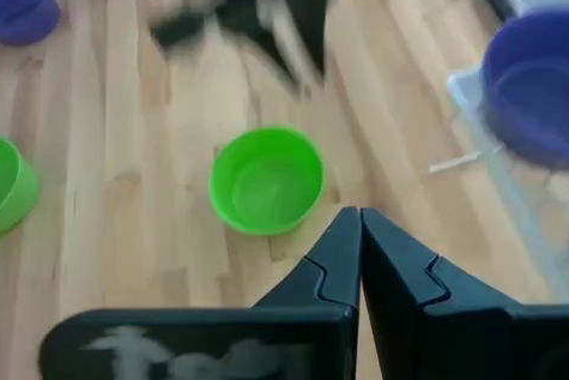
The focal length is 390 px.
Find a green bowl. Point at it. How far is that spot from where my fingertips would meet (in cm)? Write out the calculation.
Where the fingertips would meet: at (369, 230), depth: about 10.9 cm
Green bowl: at (266, 176), depth: about 44.1 cm
Ahead = object depth - fingertip depth = 44.1 - 10.9 = 33.2 cm
Right of the fingertips: about -8.4 cm
Down from the fingertips: about -0.3 cm
Total distance = sqrt(ahead^2 + right^2 + down^2) = sqrt(33.2^2 + (-8.4)^2 + (-0.3)^2) = 34.2 cm
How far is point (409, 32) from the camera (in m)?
0.529
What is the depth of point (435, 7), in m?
0.548
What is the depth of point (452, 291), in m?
0.063
